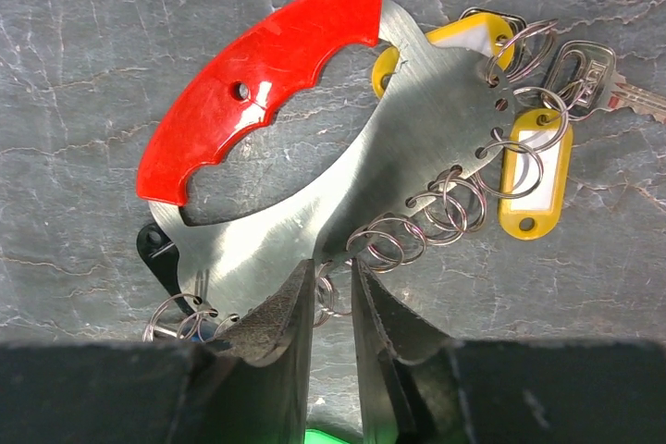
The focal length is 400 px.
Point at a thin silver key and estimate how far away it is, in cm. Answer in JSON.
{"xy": [597, 90], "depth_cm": 13.7}
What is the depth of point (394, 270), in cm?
16.4
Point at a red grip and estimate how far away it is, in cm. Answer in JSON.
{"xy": [272, 62], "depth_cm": 13.9}
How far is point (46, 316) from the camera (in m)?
0.183
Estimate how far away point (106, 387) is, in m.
0.032
